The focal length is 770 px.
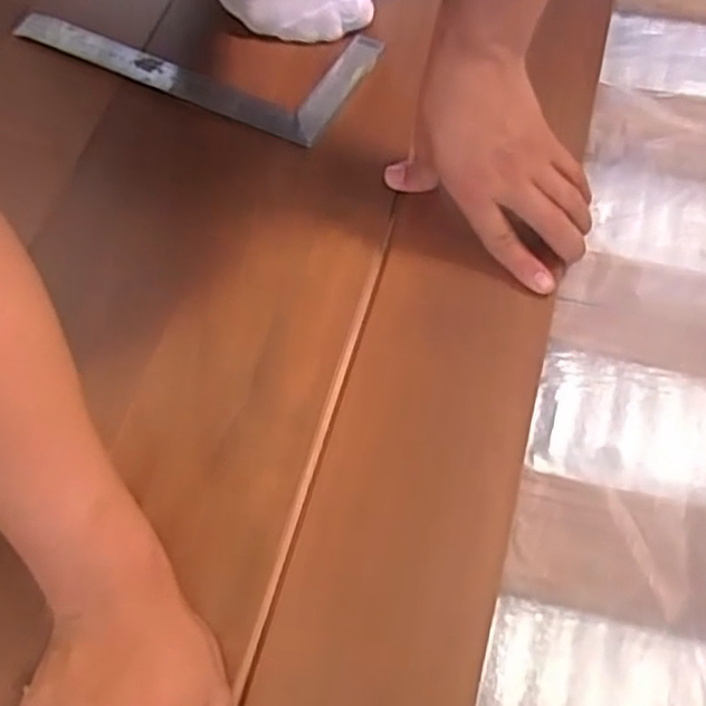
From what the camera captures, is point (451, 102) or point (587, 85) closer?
point (451, 102)

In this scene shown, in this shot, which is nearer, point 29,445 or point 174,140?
point 29,445

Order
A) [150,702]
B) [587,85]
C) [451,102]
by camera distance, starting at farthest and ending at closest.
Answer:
1. [587,85]
2. [451,102]
3. [150,702]

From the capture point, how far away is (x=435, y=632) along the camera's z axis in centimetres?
42.3

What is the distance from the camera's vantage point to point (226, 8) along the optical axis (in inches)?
27.05

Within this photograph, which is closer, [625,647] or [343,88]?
[625,647]

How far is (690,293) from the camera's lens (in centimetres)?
52.7

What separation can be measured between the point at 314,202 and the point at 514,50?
176 mm

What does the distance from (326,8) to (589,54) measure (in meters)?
0.217

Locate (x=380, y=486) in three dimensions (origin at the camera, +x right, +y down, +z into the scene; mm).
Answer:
(18, 83, 467)

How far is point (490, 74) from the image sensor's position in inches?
19.43

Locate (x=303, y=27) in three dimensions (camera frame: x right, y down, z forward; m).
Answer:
(-0.038, -0.267, 0.663)

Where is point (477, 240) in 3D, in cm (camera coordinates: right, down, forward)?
(8.9, -7.8, 54.1)

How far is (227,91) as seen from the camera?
65.0 cm

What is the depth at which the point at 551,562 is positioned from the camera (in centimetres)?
44.9

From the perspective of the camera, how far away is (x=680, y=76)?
0.647 m

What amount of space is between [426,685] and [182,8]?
605 millimetres

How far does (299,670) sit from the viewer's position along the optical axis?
42.2cm

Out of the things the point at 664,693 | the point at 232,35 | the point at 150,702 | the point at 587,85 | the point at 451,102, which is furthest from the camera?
the point at 232,35

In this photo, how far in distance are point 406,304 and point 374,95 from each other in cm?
19.8

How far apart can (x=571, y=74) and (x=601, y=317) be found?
8.39 inches

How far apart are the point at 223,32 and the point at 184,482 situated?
40.8cm

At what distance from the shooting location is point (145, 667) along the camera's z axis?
375mm
